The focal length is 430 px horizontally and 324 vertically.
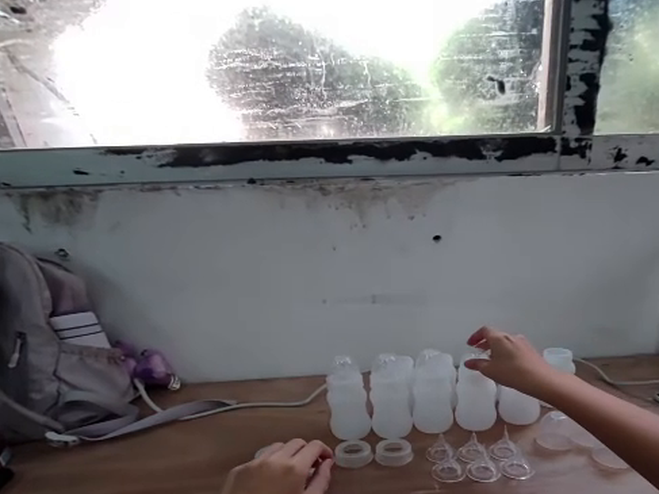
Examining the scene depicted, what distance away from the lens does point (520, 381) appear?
34.5 centimetres

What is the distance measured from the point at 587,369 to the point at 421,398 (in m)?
0.345

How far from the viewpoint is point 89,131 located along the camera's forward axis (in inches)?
150.42

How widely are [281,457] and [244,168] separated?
1.878 ft

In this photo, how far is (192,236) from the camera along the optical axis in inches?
28.59

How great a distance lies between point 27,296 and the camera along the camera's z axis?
0.661 meters

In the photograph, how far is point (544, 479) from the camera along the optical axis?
0.347m

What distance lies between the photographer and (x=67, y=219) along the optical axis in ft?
2.421

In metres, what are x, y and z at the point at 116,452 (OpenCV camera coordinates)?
(-0.272, 0.344, 0.528)

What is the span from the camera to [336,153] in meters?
0.731

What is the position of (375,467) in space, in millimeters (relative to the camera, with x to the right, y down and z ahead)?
(46, 318, 410)

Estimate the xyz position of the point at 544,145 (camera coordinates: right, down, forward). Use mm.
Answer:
(342, -206, 706)

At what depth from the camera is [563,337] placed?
0.689 metres

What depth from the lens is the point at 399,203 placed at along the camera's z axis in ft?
2.252

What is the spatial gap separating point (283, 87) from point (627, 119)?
55.2cm
